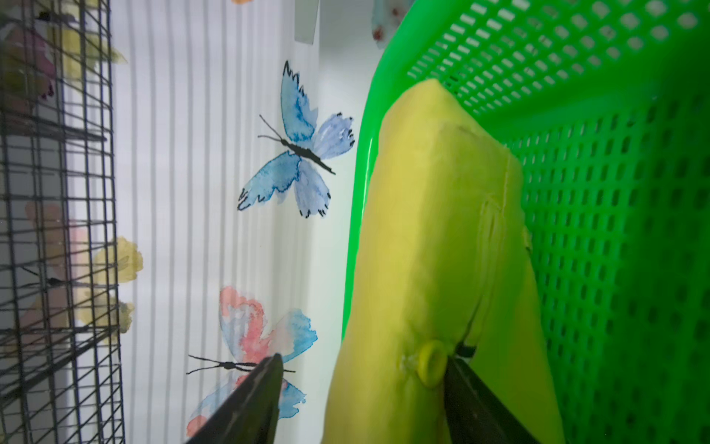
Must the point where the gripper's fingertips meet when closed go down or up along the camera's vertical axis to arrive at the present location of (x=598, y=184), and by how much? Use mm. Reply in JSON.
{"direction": "up", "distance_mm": 70}

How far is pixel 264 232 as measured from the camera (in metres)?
0.253

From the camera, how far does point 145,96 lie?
21.0 centimetres

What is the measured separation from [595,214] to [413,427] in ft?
0.434

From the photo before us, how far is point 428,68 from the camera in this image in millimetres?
156

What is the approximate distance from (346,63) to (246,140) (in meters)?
0.123

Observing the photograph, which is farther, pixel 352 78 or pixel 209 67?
pixel 352 78

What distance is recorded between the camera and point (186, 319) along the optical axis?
0.238 m

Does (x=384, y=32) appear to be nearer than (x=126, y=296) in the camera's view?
No

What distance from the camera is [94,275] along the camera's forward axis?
0.700 ft

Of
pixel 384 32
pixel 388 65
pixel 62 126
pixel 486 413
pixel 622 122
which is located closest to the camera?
pixel 486 413

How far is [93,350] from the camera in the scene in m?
0.216

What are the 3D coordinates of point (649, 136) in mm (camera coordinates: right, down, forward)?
(127, -37, 108)

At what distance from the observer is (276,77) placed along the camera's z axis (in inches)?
9.28

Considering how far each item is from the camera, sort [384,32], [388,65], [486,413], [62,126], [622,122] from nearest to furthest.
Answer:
[486,413]
[622,122]
[388,65]
[62,126]
[384,32]

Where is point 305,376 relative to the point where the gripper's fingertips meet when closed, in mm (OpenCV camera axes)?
(-60, 107, 185)

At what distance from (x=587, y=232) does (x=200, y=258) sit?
29.0 centimetres

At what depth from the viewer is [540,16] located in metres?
0.102

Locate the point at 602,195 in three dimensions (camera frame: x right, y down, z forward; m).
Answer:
(0.121, -0.015, 0.124)

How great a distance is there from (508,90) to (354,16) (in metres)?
0.179

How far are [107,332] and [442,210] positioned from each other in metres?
0.299

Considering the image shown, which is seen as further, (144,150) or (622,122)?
(144,150)

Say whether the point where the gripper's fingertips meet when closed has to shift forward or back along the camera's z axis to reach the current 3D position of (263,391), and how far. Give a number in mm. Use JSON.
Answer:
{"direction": "back", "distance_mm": 18}

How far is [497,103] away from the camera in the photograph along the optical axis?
157mm

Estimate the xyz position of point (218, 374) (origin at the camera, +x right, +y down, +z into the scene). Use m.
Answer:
(-0.143, 0.142, 0.254)

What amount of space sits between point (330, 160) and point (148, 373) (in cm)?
25.8

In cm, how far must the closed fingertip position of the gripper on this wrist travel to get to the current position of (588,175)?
14.6
